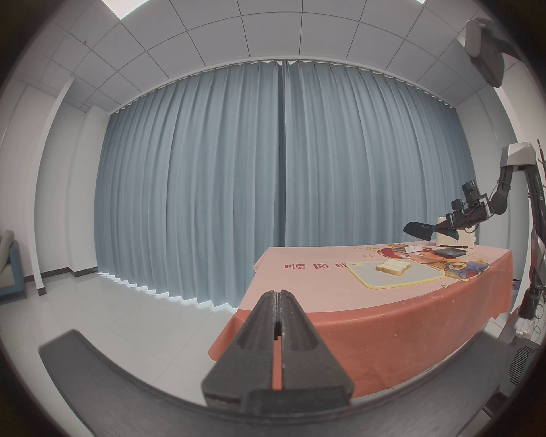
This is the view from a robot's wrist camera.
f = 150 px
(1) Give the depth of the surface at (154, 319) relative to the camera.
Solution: Looks like 0.95 m.
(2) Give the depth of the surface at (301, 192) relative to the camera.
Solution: Looks like 1.25 m.
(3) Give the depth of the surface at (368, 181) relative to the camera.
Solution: Looks like 1.22 m.
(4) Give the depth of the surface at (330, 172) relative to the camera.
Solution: Looks like 1.23 m.
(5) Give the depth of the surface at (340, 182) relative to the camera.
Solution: Looks like 1.25 m.
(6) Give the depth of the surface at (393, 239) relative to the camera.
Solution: Looks like 1.22 m.
